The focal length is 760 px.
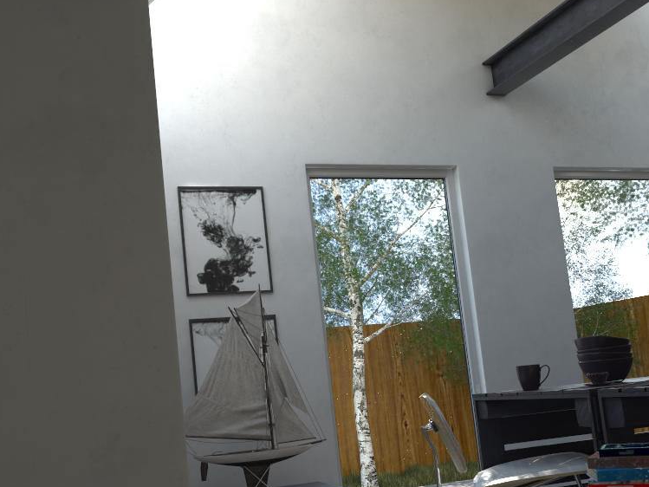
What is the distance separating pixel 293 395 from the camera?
3.50m

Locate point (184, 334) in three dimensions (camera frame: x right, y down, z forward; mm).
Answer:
(-725, 463, 3824)

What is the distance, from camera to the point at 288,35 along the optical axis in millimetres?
4423

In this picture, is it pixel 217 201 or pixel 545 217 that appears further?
pixel 545 217

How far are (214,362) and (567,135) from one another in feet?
9.52

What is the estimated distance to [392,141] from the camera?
4.54m

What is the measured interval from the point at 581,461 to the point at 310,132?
226 cm

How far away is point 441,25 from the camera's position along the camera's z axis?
15.9 ft

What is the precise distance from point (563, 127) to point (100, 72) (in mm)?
3649

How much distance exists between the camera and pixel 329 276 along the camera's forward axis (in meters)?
4.30

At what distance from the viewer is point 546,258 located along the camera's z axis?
4779 mm

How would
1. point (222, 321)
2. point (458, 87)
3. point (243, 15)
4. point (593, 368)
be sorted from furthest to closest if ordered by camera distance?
point (458, 87)
point (243, 15)
point (222, 321)
point (593, 368)

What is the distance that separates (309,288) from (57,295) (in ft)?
7.57

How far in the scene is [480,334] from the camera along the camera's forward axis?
4.49 metres

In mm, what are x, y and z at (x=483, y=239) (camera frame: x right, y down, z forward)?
(949, -18, 4638)

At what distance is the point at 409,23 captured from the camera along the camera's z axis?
4754 millimetres

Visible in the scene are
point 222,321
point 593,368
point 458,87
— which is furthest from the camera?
point 458,87

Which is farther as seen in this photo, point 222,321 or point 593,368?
point 222,321

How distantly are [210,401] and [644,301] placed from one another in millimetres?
3147

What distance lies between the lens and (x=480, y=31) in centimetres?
495

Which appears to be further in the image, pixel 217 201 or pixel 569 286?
pixel 569 286

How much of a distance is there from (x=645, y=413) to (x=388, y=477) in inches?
70.3

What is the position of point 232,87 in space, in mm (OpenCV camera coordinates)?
(-499, -856, 4221)
